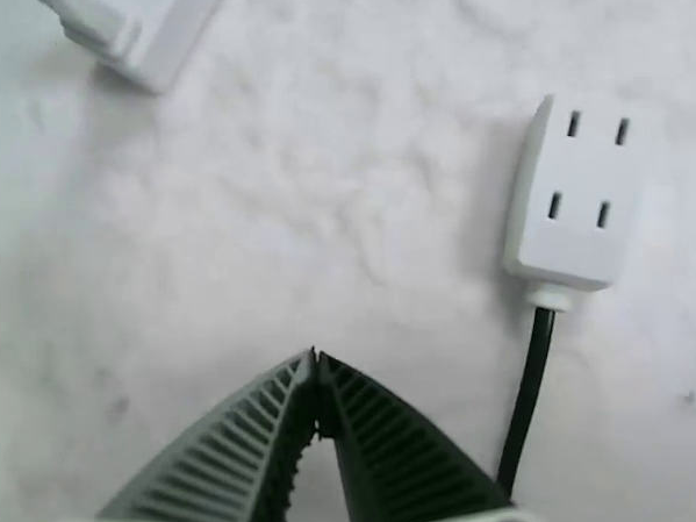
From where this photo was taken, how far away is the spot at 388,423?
102 mm
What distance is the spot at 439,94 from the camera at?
137 mm
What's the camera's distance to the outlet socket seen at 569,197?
120 mm
